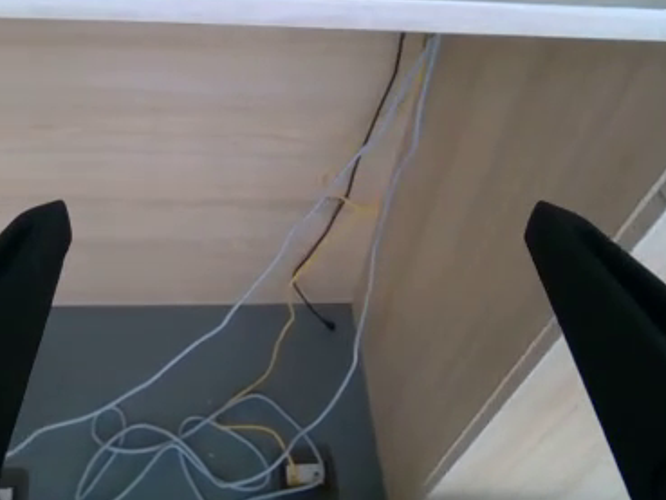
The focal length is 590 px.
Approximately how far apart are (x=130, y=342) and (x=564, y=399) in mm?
874

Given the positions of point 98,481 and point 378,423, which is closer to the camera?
point 98,481

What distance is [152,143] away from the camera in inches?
39.04

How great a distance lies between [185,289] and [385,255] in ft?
1.48

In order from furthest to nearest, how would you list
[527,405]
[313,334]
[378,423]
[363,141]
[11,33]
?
[313,334]
[378,423]
[363,141]
[11,33]
[527,405]

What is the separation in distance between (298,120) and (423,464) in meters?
0.59

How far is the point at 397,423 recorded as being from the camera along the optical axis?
3.566 feet

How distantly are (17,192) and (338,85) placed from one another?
0.60m

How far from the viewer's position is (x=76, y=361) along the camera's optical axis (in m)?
1.20

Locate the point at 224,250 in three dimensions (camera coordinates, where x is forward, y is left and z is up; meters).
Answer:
(1.210, 0.221, -0.002)

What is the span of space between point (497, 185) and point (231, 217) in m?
0.56

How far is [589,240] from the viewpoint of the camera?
0.12m

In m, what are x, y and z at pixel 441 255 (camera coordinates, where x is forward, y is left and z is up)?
(0.894, -0.154, -0.009)

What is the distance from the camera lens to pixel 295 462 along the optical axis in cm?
115.3

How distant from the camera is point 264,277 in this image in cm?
128.6

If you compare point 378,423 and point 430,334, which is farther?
point 378,423

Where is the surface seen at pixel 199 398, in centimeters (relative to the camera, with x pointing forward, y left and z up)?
(119.9, 27.1, -30.2)

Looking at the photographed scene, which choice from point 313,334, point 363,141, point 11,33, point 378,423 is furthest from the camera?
point 313,334

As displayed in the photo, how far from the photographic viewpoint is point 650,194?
50.3cm

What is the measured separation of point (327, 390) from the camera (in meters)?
1.25

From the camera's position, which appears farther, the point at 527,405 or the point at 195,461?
the point at 195,461

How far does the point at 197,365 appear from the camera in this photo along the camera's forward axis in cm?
124.2

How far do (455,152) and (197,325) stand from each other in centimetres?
71.0
